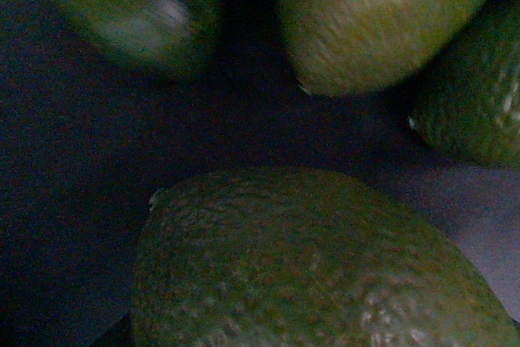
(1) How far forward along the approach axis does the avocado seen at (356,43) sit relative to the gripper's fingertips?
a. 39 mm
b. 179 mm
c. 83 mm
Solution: a
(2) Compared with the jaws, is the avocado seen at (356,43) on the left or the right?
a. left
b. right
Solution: b
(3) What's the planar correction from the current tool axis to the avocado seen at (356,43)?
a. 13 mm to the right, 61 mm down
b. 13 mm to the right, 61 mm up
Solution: b
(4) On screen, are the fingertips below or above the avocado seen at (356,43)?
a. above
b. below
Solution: b
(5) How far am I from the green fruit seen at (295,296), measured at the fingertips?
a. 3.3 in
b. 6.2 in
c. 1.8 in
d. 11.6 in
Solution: c
